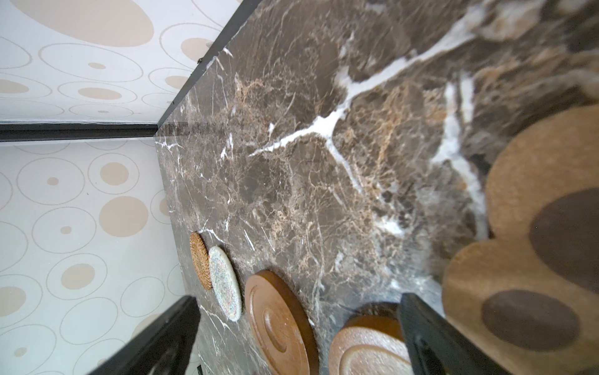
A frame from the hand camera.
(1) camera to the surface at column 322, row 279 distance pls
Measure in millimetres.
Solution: 158 millimetres
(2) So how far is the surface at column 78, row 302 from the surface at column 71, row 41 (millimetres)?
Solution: 586 millimetres
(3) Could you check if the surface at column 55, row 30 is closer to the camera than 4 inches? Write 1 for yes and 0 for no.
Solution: 0
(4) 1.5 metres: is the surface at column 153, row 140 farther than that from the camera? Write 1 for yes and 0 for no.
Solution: 0
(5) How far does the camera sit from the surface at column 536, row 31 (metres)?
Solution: 0.065 metres
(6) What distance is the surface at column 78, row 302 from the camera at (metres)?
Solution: 0.522 metres
